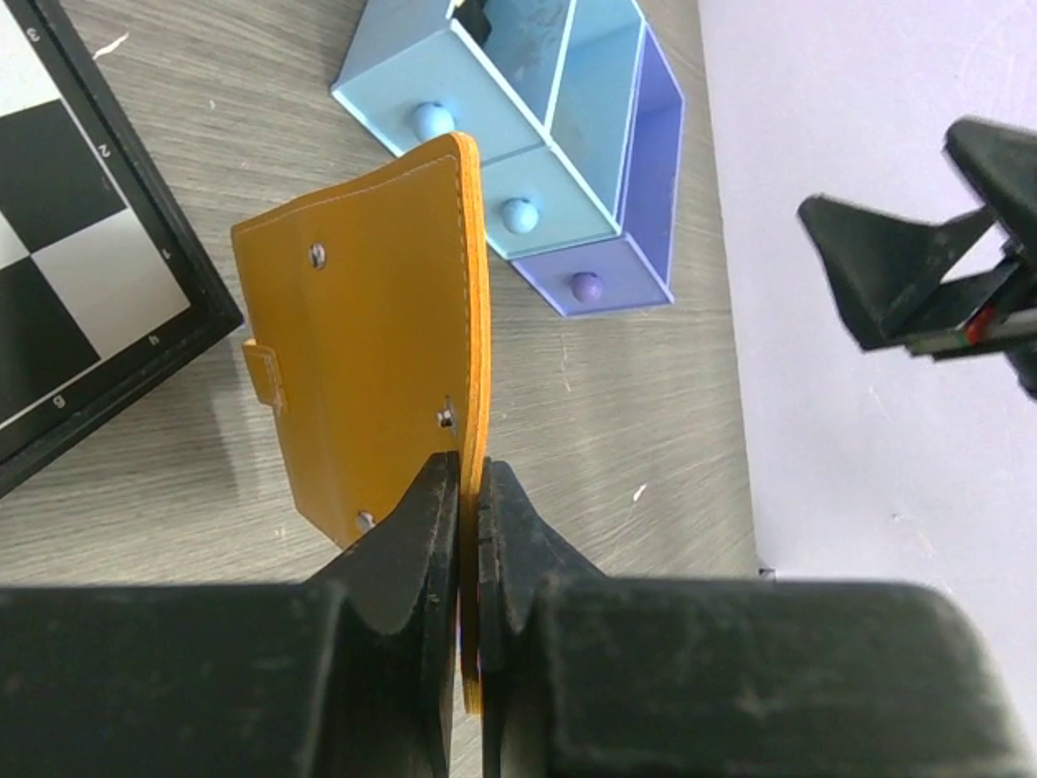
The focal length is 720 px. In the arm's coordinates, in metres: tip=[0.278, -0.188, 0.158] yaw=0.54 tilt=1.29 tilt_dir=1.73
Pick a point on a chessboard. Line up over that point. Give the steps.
Chessboard: at (2, 294)
Going straight down, the gripper lands at: (120, 498)
Error right in the image ≈ -0.050 m
Error up in the image ≈ 0.050 m
Image right, in the arm's axes = (cos(yaw), sin(yaw)) = (cos(0.54), sin(0.54)) = (0.858, 0.514)
Image up, in the arm's axes = (-sin(yaw), cos(yaw)) = (-0.514, 0.858)
Move = error right * image right + error up * image up = -0.050 * (0.858, 0.514) + 0.050 * (-0.514, 0.858) = (-0.069, 0.017) m
New position = tip + move = (0.278, -0.188) + (-0.069, 0.017) = (0.209, -0.171) m
Length of the move = sqrt((-0.069)^2 + 0.017^2) = 0.071 m
Lined up to begin with (within 0.02 m)? 0.071 >= 0.02, so no
